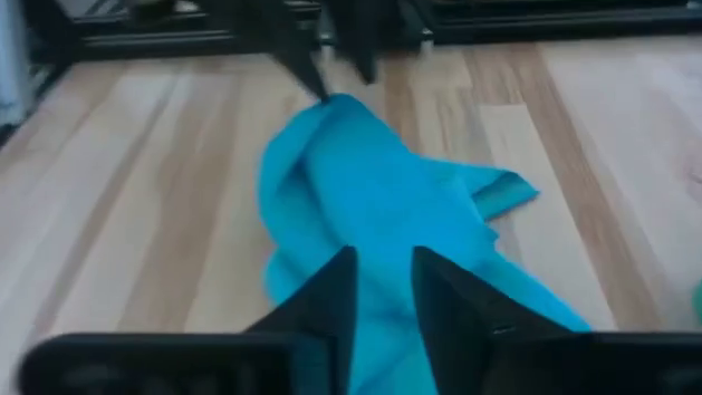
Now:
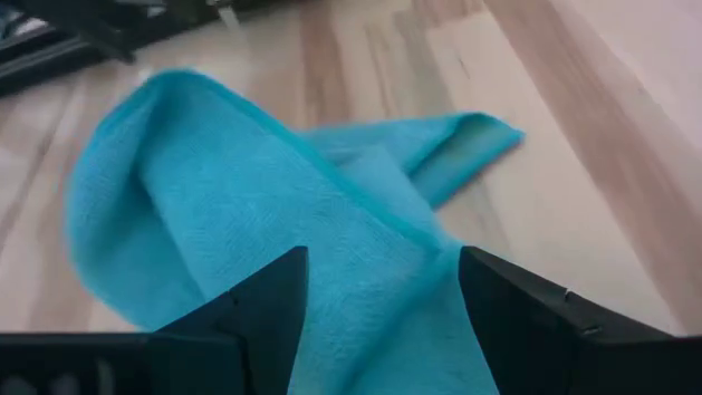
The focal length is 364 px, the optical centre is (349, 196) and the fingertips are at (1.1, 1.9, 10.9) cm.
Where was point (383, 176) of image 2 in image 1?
[460, 196]
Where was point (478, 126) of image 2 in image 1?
[513, 181]
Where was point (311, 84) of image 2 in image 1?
[392, 122]
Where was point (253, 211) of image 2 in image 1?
[378, 198]
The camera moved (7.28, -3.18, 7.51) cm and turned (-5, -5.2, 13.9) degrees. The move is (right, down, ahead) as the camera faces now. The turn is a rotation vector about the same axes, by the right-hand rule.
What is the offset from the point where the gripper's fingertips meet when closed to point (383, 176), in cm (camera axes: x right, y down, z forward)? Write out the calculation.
Match in image 1: (460, 196)
Lens distortion: small
Corrected for the turn = (460, 196) rotated by (5, 5.2, -13.9) degrees = (491, 132)
Shift in x = 491 - 383 = 108 px
Pixels from centre = 491 - 349 = 142 px
Depth = (focal length * move right - pixels from centre * move ahead) / shift = (364 * 7.28 - 142 * 7.51) / 108 = (2649.92 - 1066.42) / 108 = 1583.5 / 108 = 14.7 cm
Right of the camera = (x - centre x) * depth / focal length = (383 - 349) * 14.7 / 364 = 1.4 cm
Down from the camera = (y - centre y) * depth / focal length = (176 - 196) * 14.7 / 364 = -0.8 cm
From the fingertips = (right, down, depth) - fingertips = (1.4, -0.8, 14.7) - (1.1, 1.9, 10.9) = (0.3, -2.7, 3.8) cm
Between the fingers? no
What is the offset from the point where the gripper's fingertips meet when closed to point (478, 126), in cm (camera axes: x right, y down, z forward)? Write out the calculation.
Match in image 1: (513, 181)
Lens distortion: small
Corrected for the turn = (513, 181) rotated by (5, 5.2, -13.9) degrees = (544, 102)
Shift in x = 544 - 478 = 66 px
Pixels from centre = 544 - 349 = 195 px
Depth = (focal length * move right - pixels from centre * move ahead) / shift = (364 * 7.28 - 195 * 7.51) / 66 = (2649.92 - 1464.45) / 66 = 1185.47 / 66 = 18.0 cm
Right of the camera = (x - centre x) * depth / focal length = (478 - 349) * 18.0 / 364 = 6.4 cm
Down from the camera = (y - centre y) * depth / focal length = (126 - 196) * 18.0 / 364 = -3.5 cm
From the fingertips = (right, down, depth) - fingertips = (6.4, -3.5, 18.0) - (1.1, 1.9, 10.9) = (5.3, -5.4, 7.1) cm
Between the fingers? no
